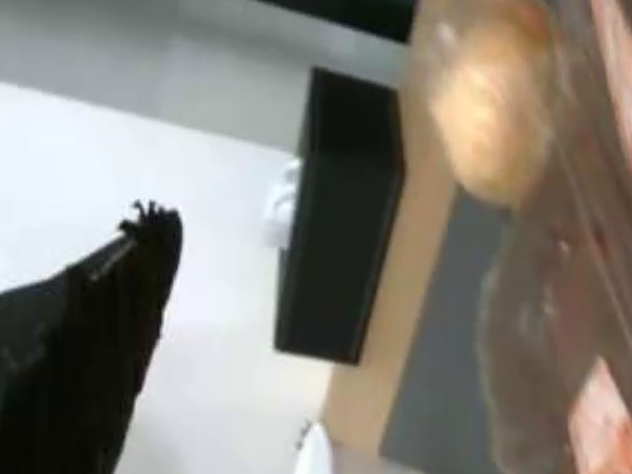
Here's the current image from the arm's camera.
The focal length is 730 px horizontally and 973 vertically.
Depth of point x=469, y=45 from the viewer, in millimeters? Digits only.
366
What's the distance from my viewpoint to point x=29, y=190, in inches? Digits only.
34
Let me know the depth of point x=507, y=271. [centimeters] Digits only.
34
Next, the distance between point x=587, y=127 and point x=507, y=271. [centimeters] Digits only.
7
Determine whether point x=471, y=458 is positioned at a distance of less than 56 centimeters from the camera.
Yep
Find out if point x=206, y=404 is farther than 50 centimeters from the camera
Yep
